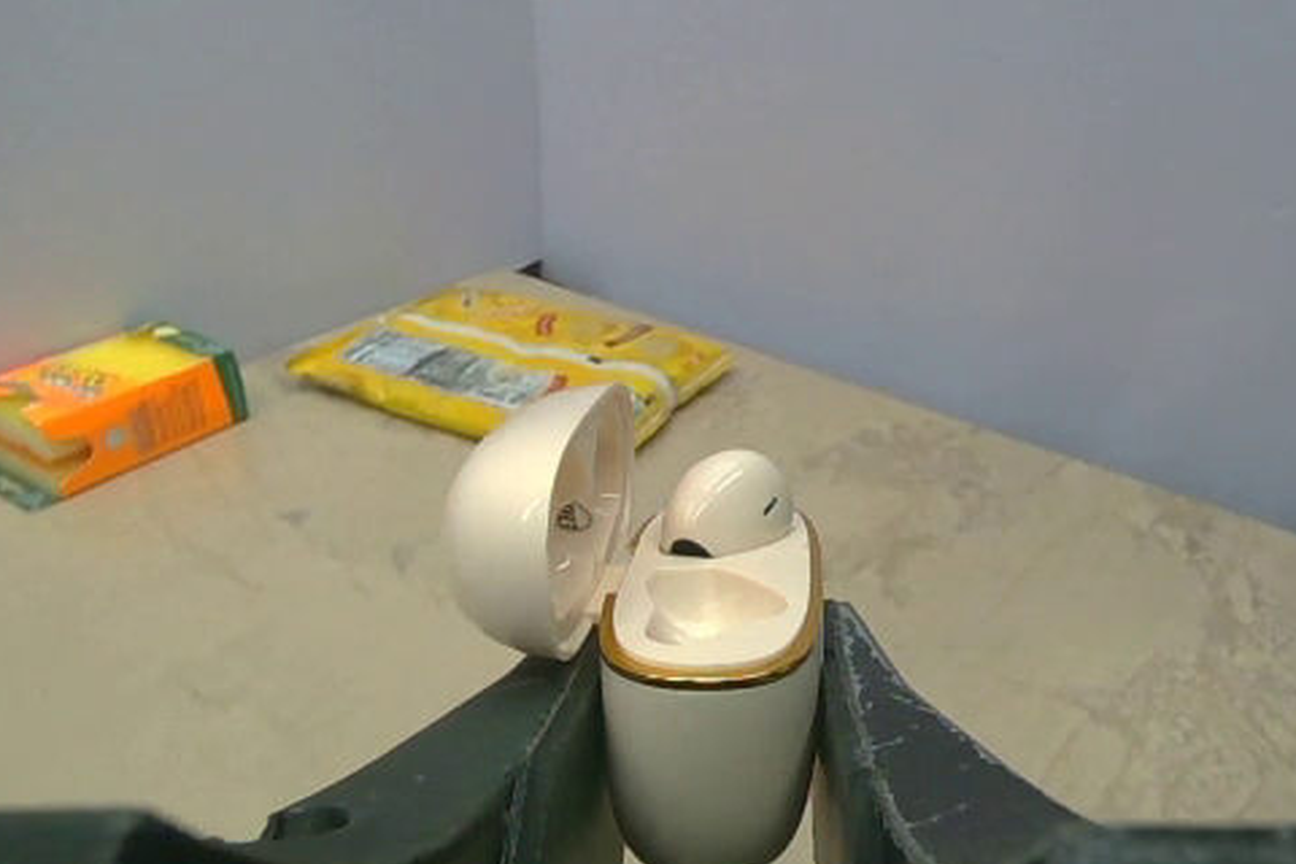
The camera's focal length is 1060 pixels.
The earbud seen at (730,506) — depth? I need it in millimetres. ~124 mm
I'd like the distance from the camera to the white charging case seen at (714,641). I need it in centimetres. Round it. ~10 cm
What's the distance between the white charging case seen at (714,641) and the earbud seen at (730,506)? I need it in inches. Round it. ~1 in
